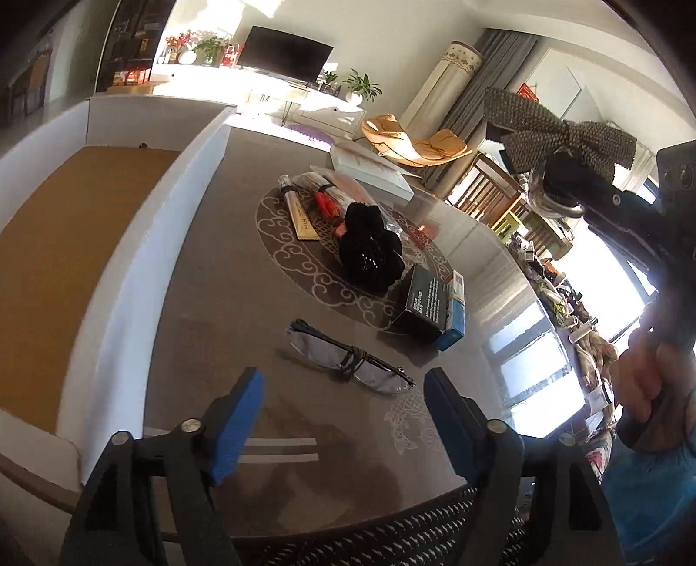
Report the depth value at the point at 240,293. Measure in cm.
~26.7cm.

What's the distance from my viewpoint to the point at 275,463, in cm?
~18.1cm.

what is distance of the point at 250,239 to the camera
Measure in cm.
~32.1cm.

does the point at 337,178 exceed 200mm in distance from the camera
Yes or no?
Yes.

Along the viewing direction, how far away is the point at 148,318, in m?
~0.169m.

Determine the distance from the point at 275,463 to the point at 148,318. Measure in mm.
~151mm.

